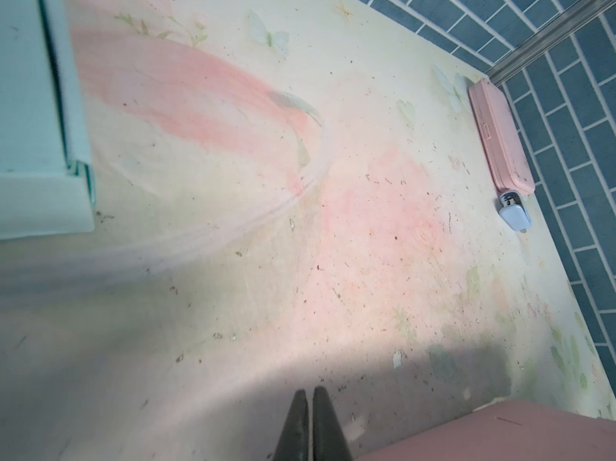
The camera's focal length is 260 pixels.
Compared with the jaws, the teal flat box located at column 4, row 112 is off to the left.
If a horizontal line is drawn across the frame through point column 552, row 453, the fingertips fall above it.
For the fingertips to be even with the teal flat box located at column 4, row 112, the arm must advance 4.5cm.
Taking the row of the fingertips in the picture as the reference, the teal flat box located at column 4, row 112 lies above it.
